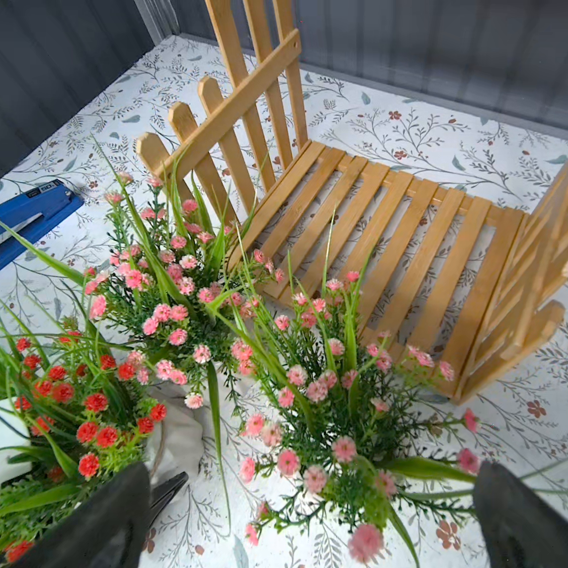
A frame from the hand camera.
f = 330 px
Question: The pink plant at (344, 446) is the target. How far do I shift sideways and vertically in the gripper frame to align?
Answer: 10 millimetres to the right, 34 millimetres down.

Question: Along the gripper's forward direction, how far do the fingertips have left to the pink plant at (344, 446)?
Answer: Approx. 42 millimetres.

